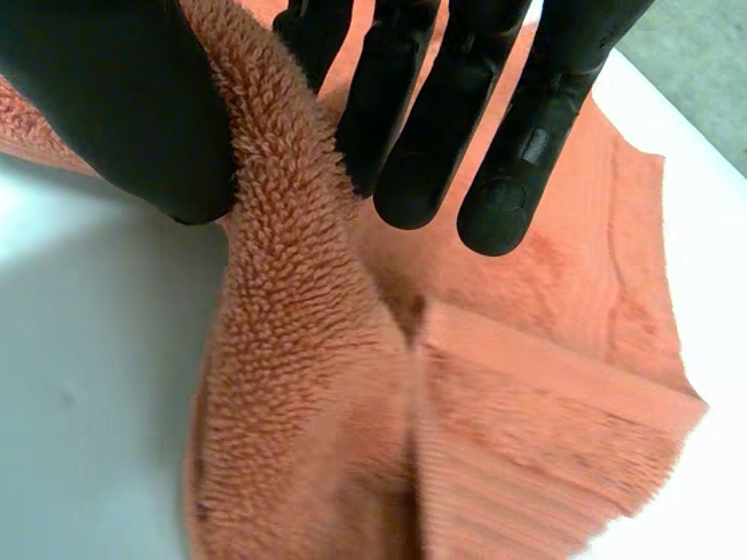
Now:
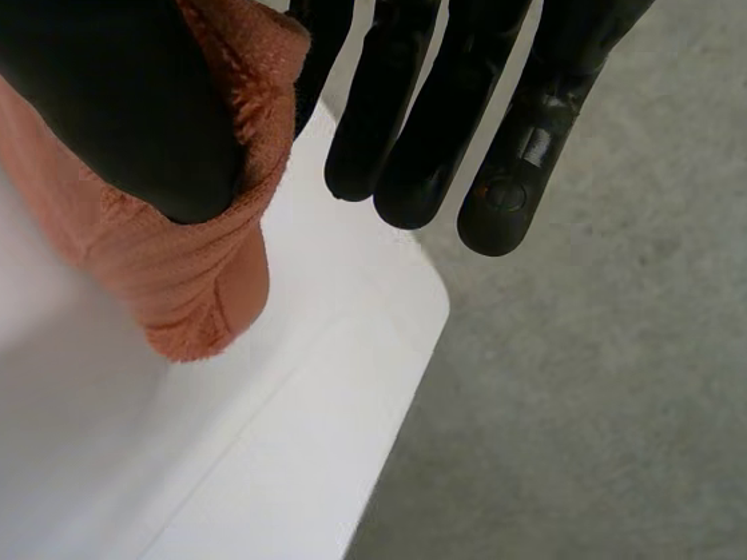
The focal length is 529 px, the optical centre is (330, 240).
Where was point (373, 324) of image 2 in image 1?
out of view
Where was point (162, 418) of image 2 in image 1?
out of view
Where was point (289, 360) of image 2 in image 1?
out of view
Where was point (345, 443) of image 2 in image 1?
out of view
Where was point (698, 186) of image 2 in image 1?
out of view
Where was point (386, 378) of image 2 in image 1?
out of view
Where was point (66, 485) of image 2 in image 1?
out of view
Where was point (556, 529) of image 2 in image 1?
out of view
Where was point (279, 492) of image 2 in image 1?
out of view
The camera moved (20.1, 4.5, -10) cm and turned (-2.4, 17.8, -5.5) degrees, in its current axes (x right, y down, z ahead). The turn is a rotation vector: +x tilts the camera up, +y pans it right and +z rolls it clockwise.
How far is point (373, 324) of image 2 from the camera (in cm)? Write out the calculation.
In image 1: out of view, so can't triangulate
Estimated depth ≈ 57.8 cm
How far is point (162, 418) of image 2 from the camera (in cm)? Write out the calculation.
In image 1: out of view, so can't triangulate
Estimated depth ≈ 34.0 cm
